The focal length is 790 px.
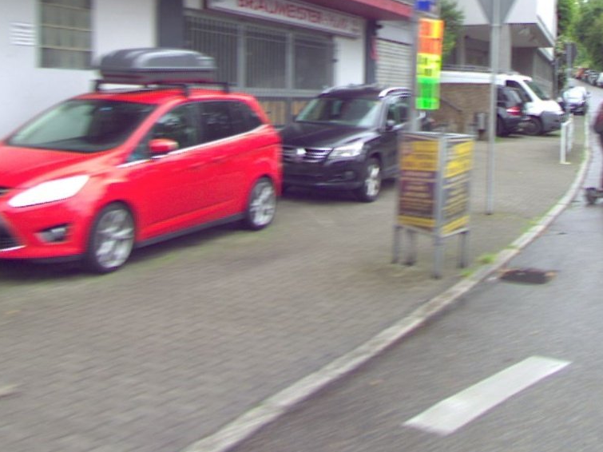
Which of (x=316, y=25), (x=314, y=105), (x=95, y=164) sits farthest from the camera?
(x=316, y=25)

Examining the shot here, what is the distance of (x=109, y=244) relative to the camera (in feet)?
23.5

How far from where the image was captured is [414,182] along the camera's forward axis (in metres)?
7.73

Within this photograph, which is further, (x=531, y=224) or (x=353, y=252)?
(x=531, y=224)

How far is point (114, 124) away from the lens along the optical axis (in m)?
9.13

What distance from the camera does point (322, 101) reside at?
13.5 meters

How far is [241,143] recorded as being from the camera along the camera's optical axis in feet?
29.8

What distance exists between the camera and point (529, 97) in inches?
1056

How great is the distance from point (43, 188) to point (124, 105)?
171cm

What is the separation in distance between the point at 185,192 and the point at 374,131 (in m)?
4.73

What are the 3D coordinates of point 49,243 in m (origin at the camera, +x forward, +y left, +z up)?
(6.75, 2.13, -0.14)

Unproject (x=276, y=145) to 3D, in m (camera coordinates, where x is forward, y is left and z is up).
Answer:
(9.88, 0.31, 0.97)

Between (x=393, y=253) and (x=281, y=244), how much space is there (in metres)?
1.23

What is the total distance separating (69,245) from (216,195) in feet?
7.23

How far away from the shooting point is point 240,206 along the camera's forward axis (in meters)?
9.21

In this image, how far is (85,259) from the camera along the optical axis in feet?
22.5

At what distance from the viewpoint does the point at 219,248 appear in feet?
28.0

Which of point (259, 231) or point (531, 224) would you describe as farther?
point (531, 224)

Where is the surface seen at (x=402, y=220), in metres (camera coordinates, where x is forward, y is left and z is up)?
(7.94, -1.01, 0.06)

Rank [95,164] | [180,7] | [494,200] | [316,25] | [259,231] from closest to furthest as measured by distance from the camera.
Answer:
1. [95,164]
2. [259,231]
3. [180,7]
4. [494,200]
5. [316,25]

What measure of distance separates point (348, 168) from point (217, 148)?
342 centimetres

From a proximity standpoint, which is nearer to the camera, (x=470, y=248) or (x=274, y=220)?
(x=470, y=248)

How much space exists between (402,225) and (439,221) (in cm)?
56
